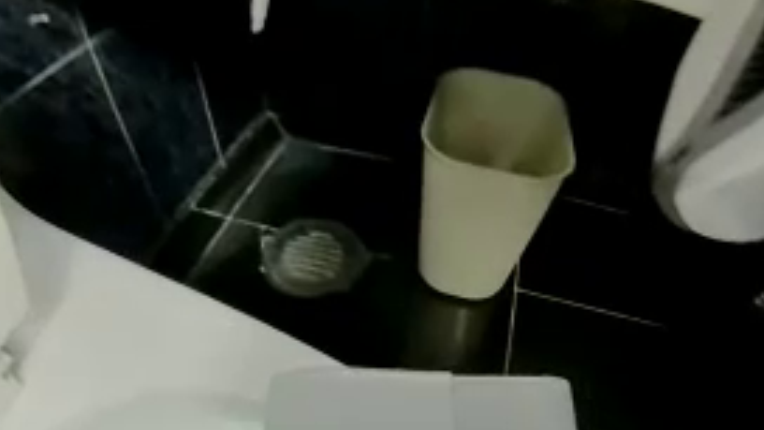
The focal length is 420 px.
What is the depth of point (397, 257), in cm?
81.9
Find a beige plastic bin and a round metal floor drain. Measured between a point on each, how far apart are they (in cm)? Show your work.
Beige plastic bin: pixel (490, 186), depth ≈ 51.3 cm
Round metal floor drain: pixel (313, 254), depth ≈ 82.7 cm
Gap across the image ≈ 26.1 cm
Depth gap = 82.7 - 51.3 = 31.4 cm
Total distance = √(gap across the image² + depth gap²) = √(26.1² + 31.4²) = 40.8 cm
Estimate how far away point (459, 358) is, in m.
0.684
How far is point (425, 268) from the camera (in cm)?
73.9
